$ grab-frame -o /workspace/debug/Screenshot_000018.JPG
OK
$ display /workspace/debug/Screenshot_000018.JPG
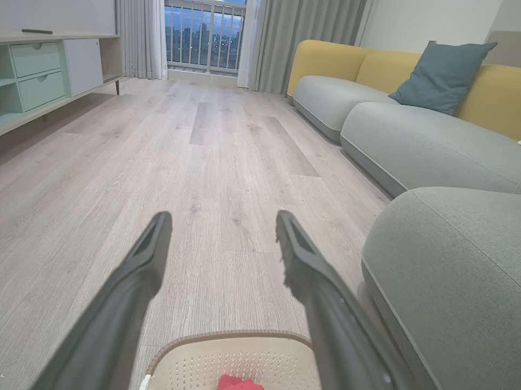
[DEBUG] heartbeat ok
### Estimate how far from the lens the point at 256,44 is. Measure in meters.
3.22m.

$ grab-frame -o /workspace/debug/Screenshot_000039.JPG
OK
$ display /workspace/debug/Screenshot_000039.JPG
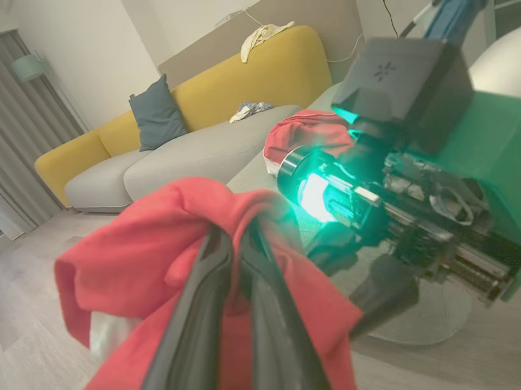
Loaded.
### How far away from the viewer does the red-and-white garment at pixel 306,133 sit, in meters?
0.55m.

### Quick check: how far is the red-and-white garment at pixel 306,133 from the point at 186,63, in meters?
1.71m.

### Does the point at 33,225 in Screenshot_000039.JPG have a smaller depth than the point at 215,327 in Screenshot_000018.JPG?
No.

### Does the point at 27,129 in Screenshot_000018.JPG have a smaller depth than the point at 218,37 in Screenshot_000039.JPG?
Yes.

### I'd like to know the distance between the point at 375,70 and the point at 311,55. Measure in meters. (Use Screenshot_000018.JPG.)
0.62m.

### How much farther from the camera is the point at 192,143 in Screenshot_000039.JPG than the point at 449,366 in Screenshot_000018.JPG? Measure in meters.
0.95m.

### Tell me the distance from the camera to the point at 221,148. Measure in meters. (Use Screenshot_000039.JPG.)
1.12m.

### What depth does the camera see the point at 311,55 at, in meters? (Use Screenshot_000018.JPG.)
2.63m.

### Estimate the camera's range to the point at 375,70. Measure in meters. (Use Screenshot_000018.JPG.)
2.39m.

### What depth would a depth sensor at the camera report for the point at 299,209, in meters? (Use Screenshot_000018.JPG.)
1.11m.

